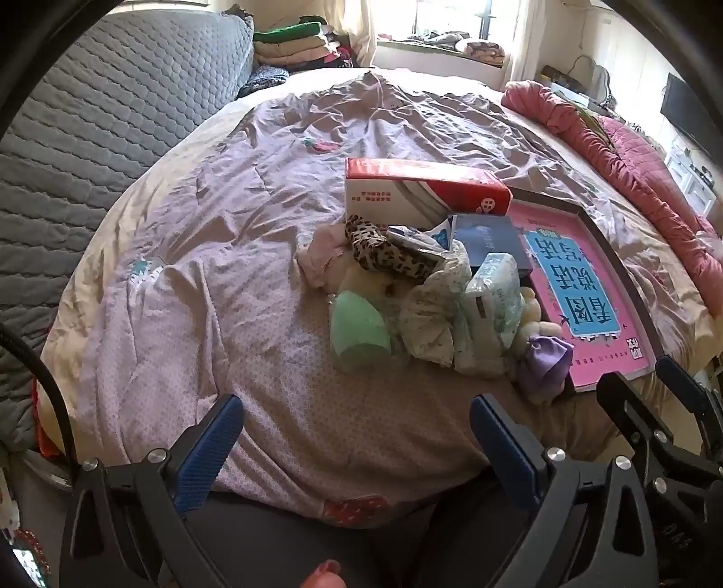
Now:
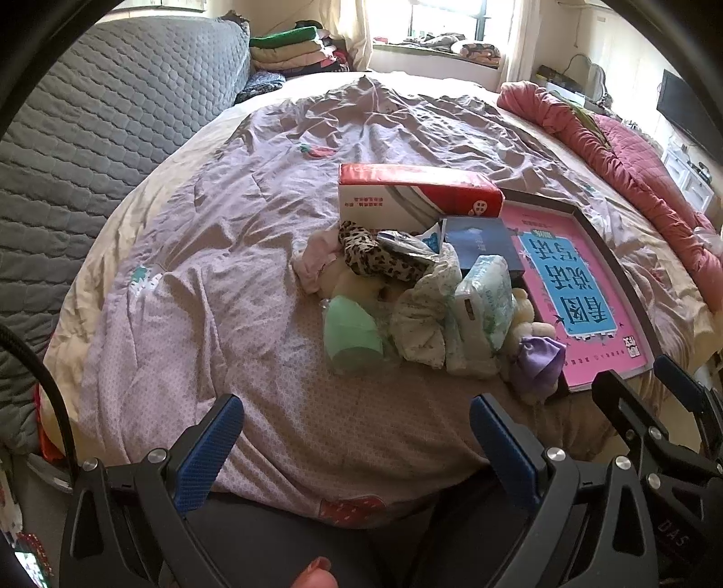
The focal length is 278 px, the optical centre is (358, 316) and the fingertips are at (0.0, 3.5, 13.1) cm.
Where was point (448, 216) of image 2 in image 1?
[457, 213]
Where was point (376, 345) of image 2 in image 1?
[384, 342]
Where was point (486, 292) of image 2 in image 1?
[498, 291]
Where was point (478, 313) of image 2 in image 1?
[490, 311]
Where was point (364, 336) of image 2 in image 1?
[372, 332]
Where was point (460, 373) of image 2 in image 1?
[469, 372]
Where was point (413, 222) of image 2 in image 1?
[420, 218]
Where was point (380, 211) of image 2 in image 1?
[387, 206]
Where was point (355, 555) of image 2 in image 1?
[358, 555]
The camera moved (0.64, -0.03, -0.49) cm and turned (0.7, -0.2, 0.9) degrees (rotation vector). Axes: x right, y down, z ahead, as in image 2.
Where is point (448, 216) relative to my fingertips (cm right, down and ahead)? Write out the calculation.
Match in image 1: (457, 213)
Lens distortion: small
With the camera's turn undone = (457, 213) rotated by (-0.7, 0.2, -0.9) degrees = (456, 215)
Parallax in x = 456 - 448 = 8 px, too small to triangulate
Depth by eye ≈ 25.3 cm
Right of the camera ≈ 8.9 cm
Down from the camera ≈ -9.9 cm
Offset = (right, down, depth) - fingertips = (8.9, -9.9, 25.3) - (0.0, 3.5, 13.1) = (8.9, -13.4, 12.2) cm
Between the fingers? no
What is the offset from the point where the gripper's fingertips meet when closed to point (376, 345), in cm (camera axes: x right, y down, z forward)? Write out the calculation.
Match in image 1: (384, 342)
Lens distortion: small
With the camera's turn undone = (384, 342) rotated by (-0.7, 0.2, -0.9) degrees = (385, 345)
Parallax in x = 385 - 376 = 9 px, too small to triangulate
Depth by eye ≈ 19.3 cm
Right of the camera = (x - centre x) · depth / focal length = (376 - 358) · 19.3 / 278 = 1.2 cm
Down from the camera = (y - centre y) · depth / focal length = (345 - 316) · 19.3 / 278 = 2.0 cm
Offset = (right, down, depth) - fingertips = (1.2, 2.0, 19.3) - (0.0, 3.5, 13.1) = (1.2, -1.5, 6.2) cm
Between the fingers? no
